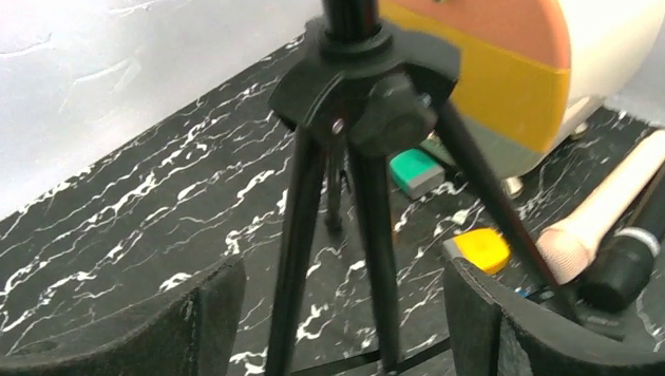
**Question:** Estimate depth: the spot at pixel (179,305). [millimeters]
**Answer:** about 101 millimeters

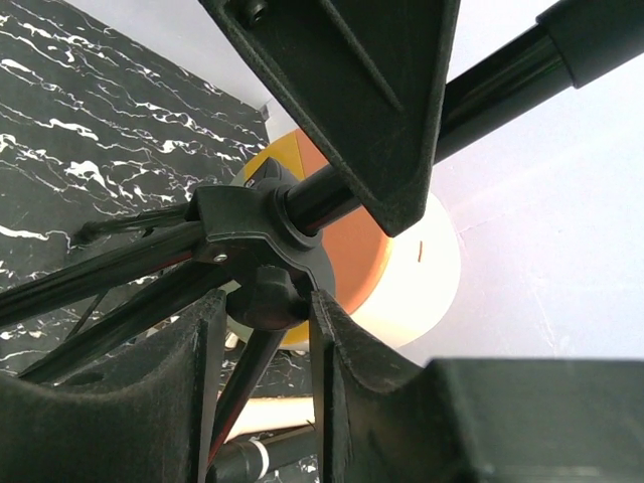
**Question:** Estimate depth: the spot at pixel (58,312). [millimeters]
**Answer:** about 358 millimeters

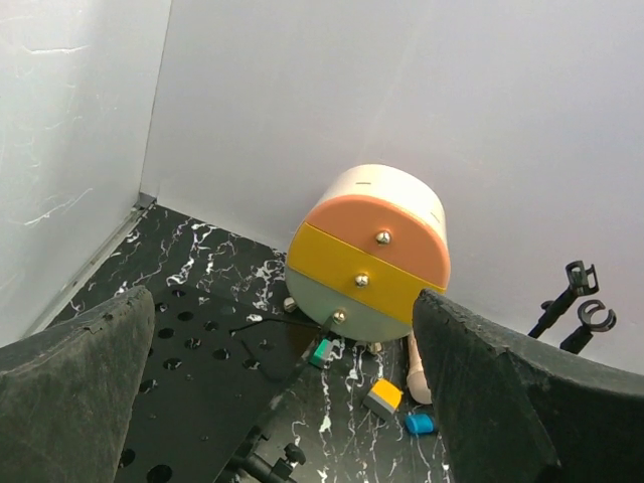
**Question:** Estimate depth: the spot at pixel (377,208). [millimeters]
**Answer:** about 575 millimeters

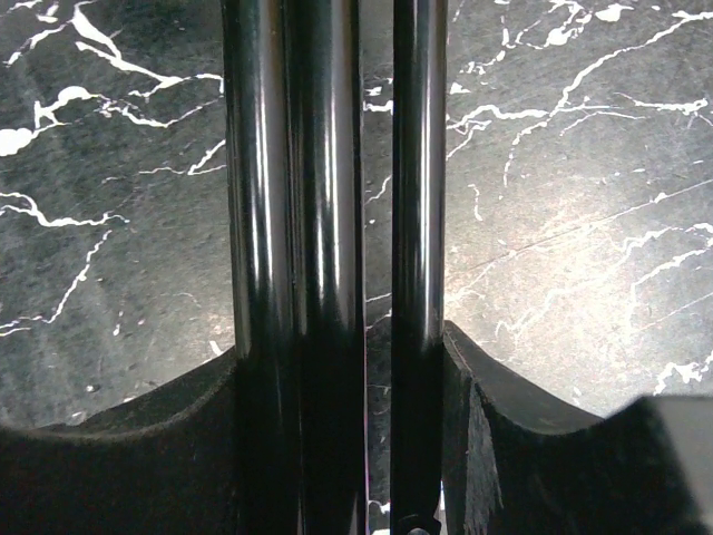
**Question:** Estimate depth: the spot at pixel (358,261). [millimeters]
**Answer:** about 113 millimeters

